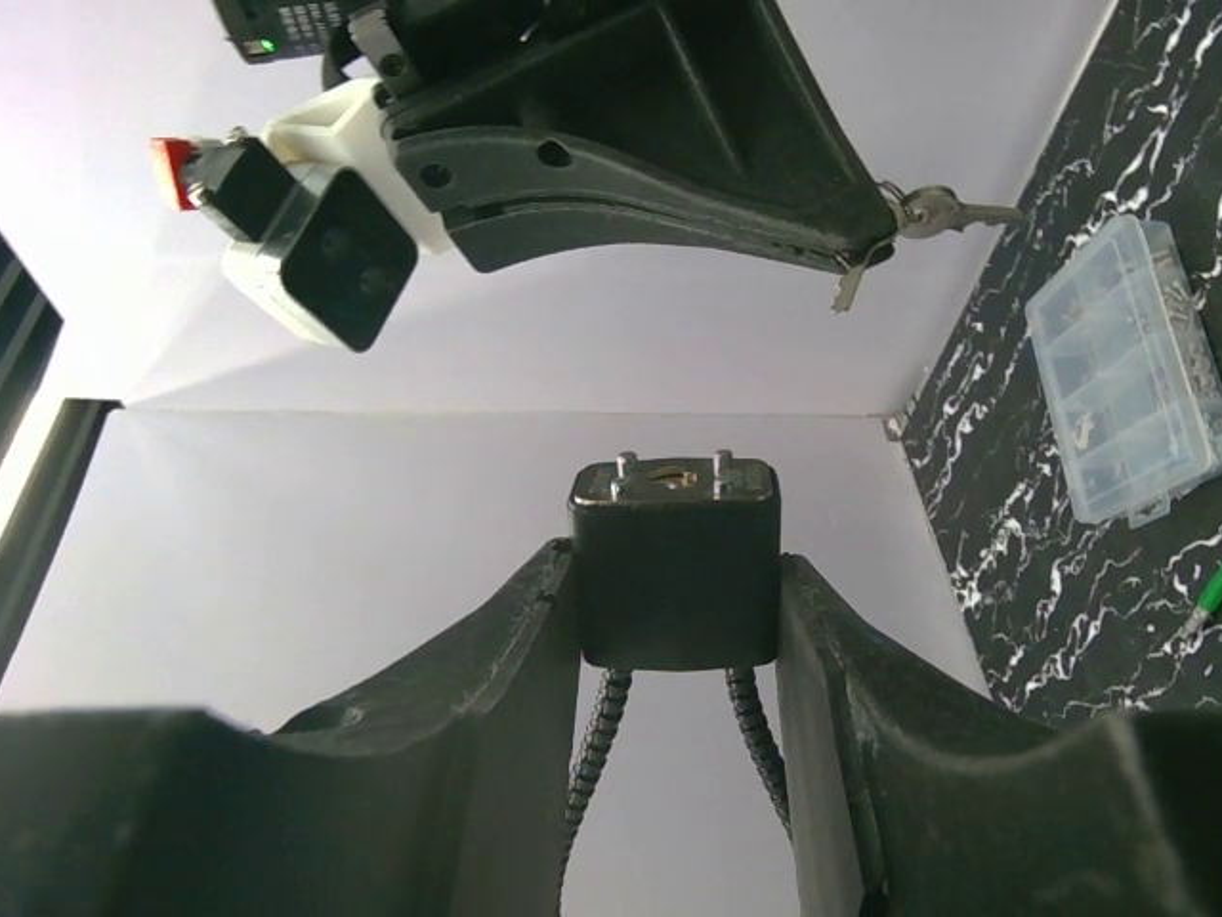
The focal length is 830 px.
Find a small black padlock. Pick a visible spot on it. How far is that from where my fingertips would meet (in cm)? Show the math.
Where the fingertips would meet: at (678, 564), depth ≈ 14.9 cm
Small black padlock: at (674, 516), depth ≈ 12.5 cm
Ahead = object depth − fingertip depth = 12.5 − 14.9 = -2.4 cm
Right of the fingertips ≈ 0.0 cm
Down from the fingertips ≈ -1.0 cm
Distance = √(ahead² + right² + down²) = √((-2.4)² + 0.0² + (-1.0)²) = 2.6 cm
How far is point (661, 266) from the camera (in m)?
0.895
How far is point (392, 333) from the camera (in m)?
0.928
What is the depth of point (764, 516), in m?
0.127
